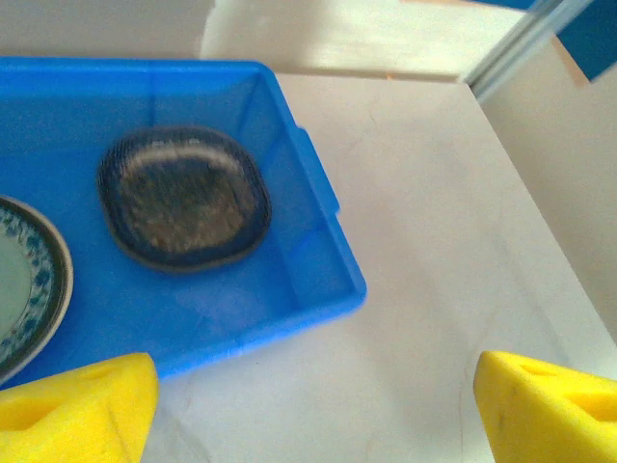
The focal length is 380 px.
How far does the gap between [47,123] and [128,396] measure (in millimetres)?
311

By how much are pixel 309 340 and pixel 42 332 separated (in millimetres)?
212

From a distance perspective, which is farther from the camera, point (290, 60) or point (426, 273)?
point (290, 60)

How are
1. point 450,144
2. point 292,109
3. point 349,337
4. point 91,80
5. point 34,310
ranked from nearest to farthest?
1. point 34,310
2. point 91,80
3. point 349,337
4. point 292,109
5. point 450,144

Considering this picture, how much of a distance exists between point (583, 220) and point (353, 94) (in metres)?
0.406

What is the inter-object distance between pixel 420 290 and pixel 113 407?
395 millimetres

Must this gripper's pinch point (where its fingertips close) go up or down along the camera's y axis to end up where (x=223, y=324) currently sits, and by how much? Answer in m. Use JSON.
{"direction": "down", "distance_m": 0.047}

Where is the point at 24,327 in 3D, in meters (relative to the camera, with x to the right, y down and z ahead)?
(-0.195, 0.066, 0.257)

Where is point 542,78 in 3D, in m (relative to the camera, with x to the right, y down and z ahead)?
(0.376, -0.246, 0.605)

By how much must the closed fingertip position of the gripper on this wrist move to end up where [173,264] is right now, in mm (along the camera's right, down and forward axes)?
(-113, -7, 218)

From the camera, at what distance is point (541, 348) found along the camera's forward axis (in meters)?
0.463

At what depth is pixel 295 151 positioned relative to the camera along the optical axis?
12.87 inches

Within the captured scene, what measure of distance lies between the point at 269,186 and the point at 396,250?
0.562ft

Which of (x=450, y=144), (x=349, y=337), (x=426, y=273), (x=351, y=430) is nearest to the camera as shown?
(x=351, y=430)

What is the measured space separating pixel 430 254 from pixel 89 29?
44.1 cm

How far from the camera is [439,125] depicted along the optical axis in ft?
1.900

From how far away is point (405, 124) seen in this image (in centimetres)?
54.9

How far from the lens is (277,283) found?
1.197ft

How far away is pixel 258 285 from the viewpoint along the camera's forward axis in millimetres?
357

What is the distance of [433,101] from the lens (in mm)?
601

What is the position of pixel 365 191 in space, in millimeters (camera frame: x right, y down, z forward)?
(70, -48, 465)

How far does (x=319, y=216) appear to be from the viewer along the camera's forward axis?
0.311 meters

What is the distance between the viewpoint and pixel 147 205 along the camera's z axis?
0.336 m

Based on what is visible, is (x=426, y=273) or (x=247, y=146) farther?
(x=426, y=273)

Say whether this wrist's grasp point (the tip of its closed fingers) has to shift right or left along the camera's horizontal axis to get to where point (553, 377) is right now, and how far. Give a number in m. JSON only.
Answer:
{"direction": "right", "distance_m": 0.047}

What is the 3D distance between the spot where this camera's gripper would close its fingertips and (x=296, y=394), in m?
0.263
